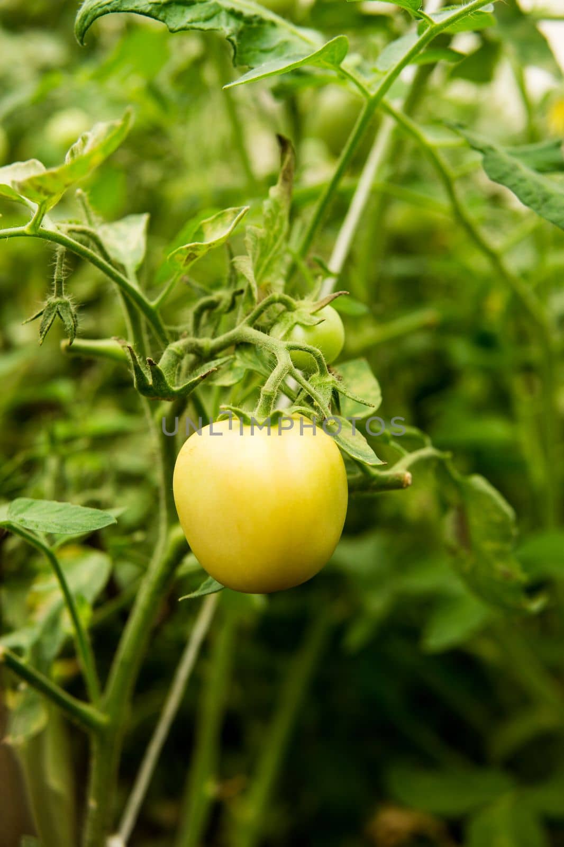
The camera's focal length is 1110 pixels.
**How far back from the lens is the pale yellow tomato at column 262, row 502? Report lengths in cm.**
37.2 centimetres

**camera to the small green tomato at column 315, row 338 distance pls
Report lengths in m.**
0.414 metres

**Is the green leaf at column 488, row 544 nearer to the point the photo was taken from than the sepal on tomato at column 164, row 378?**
no

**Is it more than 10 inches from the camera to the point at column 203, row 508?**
yes

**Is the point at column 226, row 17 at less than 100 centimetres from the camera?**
yes

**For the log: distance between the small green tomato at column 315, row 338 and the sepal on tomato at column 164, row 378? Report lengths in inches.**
2.7 inches

